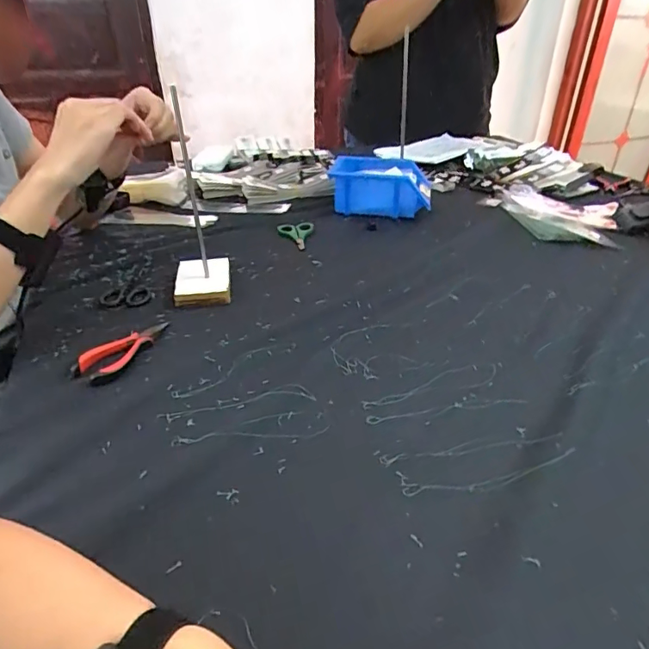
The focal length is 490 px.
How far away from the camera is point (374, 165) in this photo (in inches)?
37.08

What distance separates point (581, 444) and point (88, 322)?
1.790 ft

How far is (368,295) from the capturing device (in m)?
0.645

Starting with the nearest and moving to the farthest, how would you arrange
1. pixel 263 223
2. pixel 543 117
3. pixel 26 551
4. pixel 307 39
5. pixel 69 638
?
pixel 69 638 → pixel 26 551 → pixel 263 223 → pixel 307 39 → pixel 543 117

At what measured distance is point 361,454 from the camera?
41.6 centimetres

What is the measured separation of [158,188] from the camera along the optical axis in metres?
0.910

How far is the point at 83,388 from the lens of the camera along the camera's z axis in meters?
0.485

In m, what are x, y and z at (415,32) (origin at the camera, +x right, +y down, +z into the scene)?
(0.211, -0.678, 1.130)

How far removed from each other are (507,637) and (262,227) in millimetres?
691

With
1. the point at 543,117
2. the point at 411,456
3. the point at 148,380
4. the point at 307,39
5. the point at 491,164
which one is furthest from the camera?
the point at 543,117

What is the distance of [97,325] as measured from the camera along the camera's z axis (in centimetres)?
58.7

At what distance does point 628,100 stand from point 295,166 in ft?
7.000

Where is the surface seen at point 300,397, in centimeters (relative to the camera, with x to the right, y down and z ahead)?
(-2.3, 7.0, 46.7)

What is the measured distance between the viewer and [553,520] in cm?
36.2

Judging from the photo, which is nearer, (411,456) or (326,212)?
(411,456)

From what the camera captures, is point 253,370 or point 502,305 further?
point 502,305

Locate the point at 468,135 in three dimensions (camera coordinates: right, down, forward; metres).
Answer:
(0.417, -0.547, 1.410)

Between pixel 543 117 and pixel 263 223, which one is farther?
pixel 543 117

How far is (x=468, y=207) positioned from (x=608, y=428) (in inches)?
23.60

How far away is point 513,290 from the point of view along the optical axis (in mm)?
674

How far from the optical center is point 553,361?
0.530 m

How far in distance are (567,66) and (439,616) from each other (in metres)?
2.566

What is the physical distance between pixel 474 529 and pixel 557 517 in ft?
0.209
